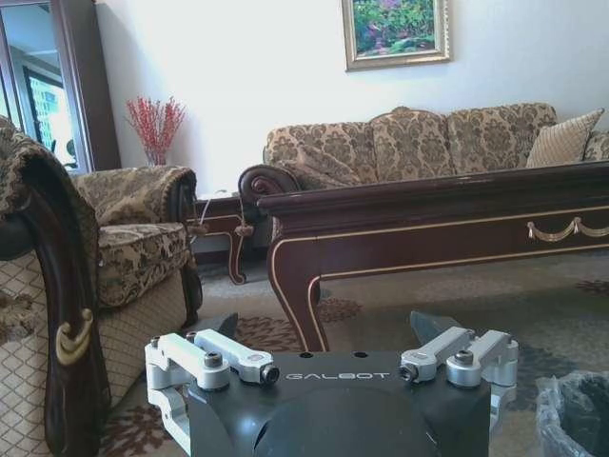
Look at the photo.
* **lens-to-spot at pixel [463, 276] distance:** 1.84 meters
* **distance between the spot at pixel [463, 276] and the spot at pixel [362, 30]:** 1.98 meters
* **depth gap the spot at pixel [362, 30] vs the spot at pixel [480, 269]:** 0.83 meters
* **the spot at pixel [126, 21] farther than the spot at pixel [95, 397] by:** 1.94 meters
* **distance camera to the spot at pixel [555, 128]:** 2.35 meters
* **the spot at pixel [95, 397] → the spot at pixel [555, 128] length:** 2.74 meters
